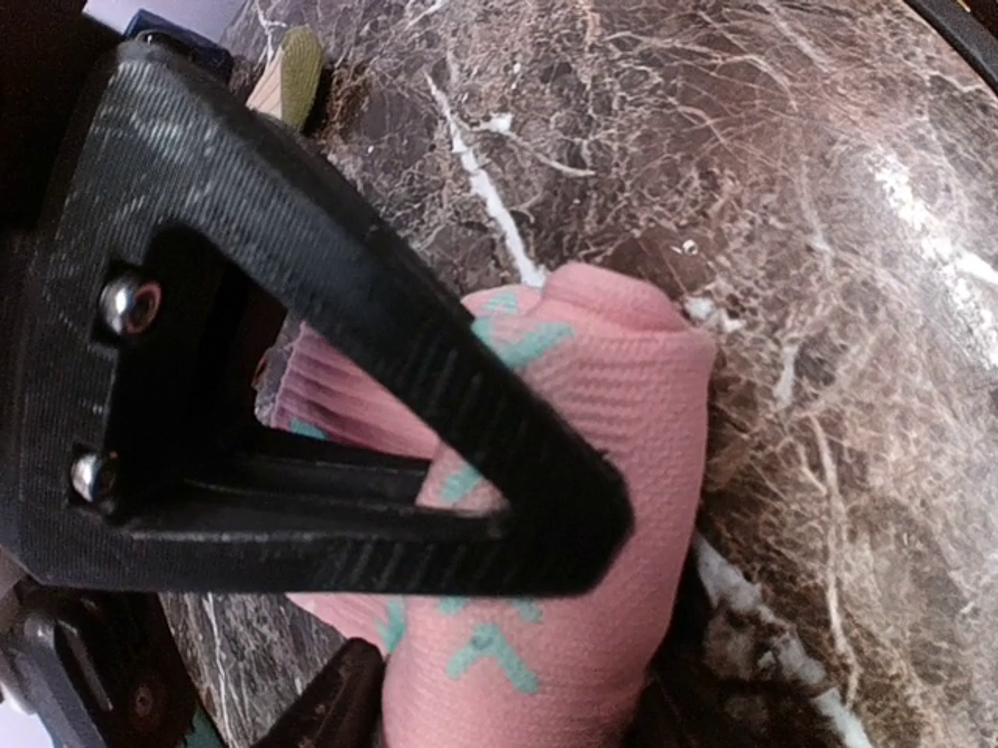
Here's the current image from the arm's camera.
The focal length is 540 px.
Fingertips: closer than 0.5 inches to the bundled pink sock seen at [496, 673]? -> no
